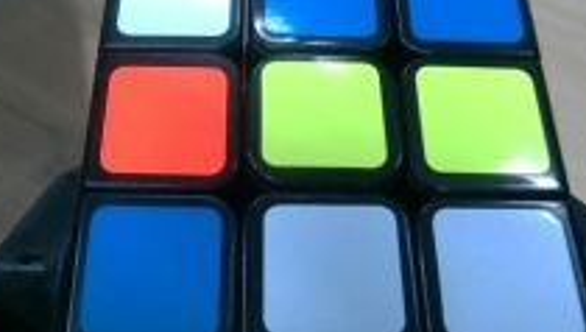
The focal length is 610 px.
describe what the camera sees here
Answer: A close-up of a puzzle cube with a black frame and colored stickers in blue, white, orange-red and yellow-green. Dark parts show at the lower left and right edges. The background is a blurry brownish-gray surface.
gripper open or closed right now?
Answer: Can't tell for sure, only dark parts at the edges show
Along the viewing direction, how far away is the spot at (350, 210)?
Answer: 7.5 cm or so.
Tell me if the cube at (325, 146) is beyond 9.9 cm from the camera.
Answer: No.
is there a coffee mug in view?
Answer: No
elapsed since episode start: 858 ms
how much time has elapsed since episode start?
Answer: 858 ms
